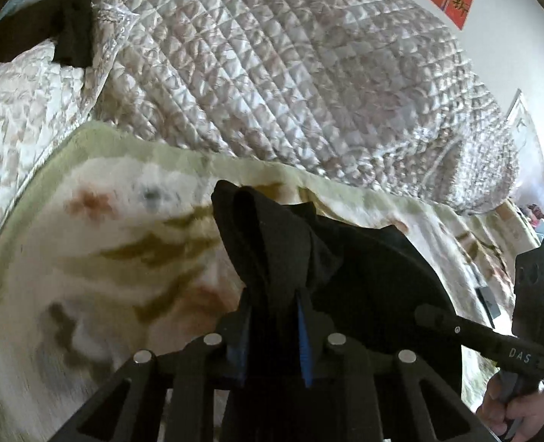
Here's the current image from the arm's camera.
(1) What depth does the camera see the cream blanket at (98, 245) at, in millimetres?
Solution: Estimated at 182 mm.
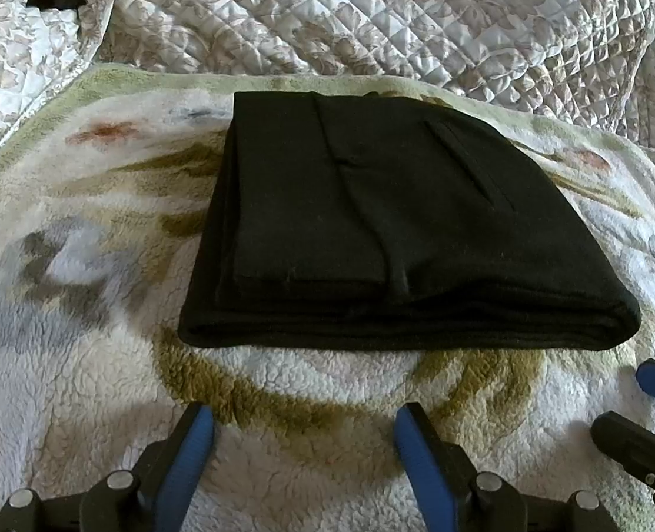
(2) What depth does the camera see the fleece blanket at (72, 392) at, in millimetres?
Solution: Estimated at 100 mm.
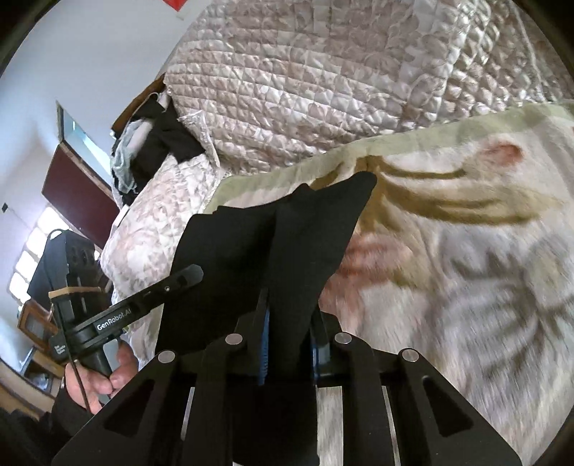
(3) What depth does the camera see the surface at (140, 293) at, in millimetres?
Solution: Estimated at 140 mm.
